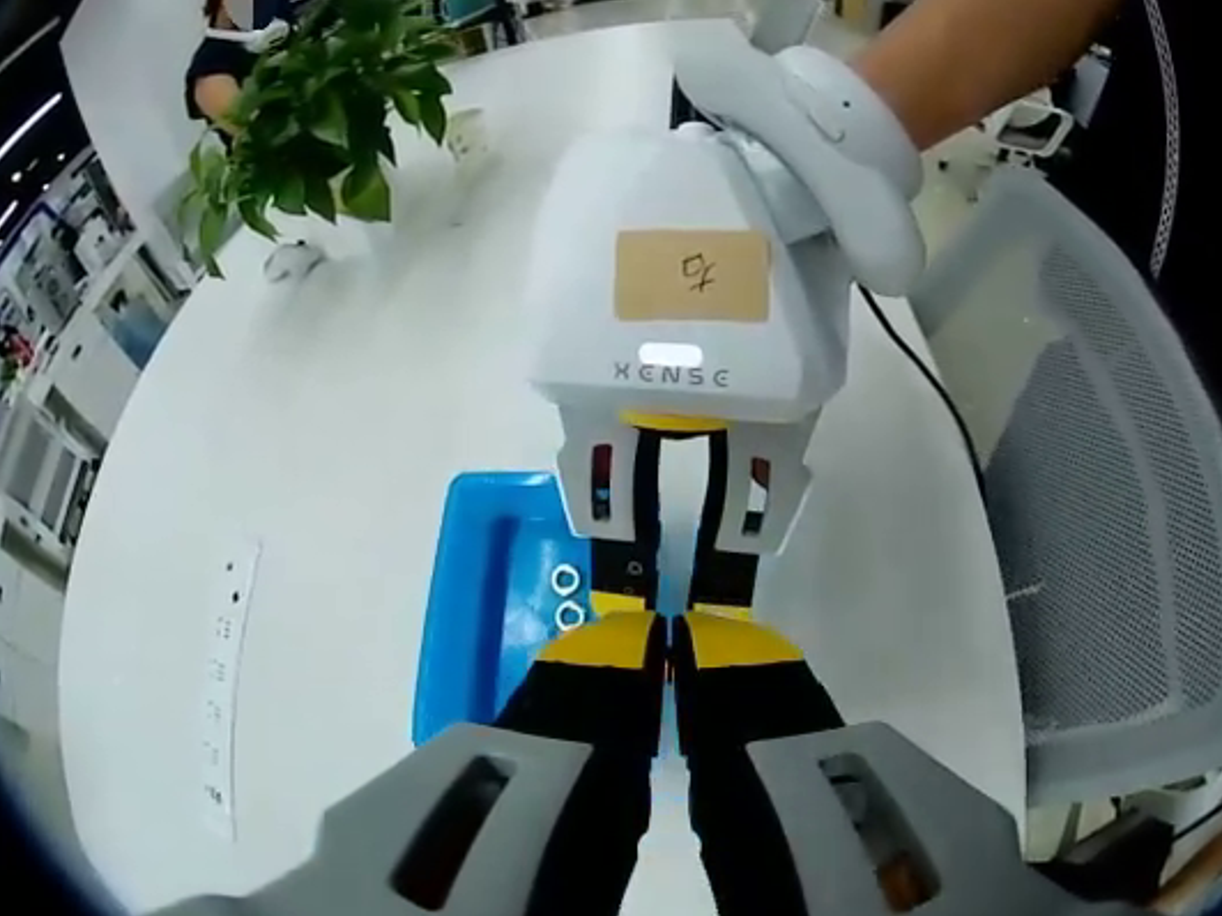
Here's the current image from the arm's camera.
The blue container or the tan label, which one's closer?
=> The tan label is closest.
Longest side of the tan label — how long?
=> It's 0.026 metres long.
